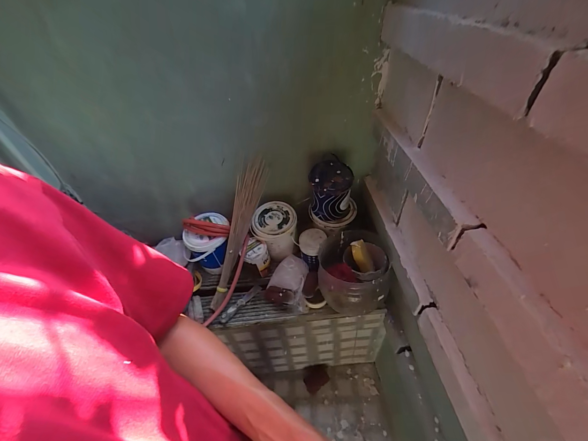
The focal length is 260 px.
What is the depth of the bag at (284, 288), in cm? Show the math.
Endpoints: (293, 254), (293, 313)
Actual span ≈ 22.6 cm
Span in pixels = 313 − 254 = 59 px
Distance = focal length × actual span ÷ span in pixels = 260 × 22.6 ÷ 59 = 99.6 cm
